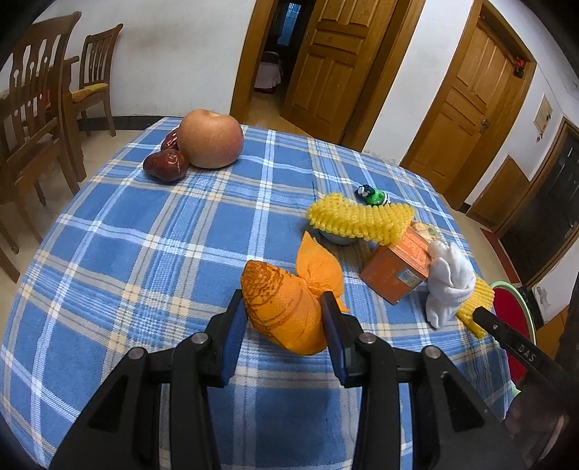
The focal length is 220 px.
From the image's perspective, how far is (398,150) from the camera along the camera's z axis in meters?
1.475

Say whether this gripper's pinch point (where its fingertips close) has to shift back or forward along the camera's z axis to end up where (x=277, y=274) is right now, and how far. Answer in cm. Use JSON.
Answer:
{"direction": "back", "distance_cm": 2.2}

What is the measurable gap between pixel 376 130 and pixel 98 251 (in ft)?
5.465

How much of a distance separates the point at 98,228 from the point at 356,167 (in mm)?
347

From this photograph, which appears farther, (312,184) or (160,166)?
(312,184)

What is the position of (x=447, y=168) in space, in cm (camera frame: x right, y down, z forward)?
(162.9, -71.6, 174.1)

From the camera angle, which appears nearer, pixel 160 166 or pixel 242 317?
pixel 242 317

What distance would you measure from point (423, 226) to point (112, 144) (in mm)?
1857

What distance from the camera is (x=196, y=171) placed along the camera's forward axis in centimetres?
22.7

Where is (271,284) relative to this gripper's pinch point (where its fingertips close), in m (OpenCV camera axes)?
(-0.007, -0.013, -0.027)

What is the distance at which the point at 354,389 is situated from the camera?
120 millimetres

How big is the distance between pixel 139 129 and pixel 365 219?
6.229 feet

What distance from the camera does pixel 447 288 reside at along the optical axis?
0.145 m

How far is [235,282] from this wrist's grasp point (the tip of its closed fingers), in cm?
4.4

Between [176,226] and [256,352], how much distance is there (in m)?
0.120

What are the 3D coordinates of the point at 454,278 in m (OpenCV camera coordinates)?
(0.133, 0.032, 0.139)

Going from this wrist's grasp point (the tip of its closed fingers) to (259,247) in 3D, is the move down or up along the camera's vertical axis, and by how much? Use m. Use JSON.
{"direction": "up", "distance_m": 0.028}

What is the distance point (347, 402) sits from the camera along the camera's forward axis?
11.2 centimetres

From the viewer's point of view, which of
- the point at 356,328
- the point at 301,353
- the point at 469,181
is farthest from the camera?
the point at 469,181

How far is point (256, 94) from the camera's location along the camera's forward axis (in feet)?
8.405

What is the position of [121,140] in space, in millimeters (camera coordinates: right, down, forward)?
(-1255, -747, 1210)

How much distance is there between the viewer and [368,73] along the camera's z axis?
121.4 centimetres

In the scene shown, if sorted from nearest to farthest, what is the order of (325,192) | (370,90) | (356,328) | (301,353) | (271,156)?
(356,328) < (301,353) < (325,192) < (271,156) < (370,90)

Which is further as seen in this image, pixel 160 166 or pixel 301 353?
pixel 160 166

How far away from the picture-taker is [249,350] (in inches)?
4.91

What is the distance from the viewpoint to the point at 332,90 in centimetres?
151.7
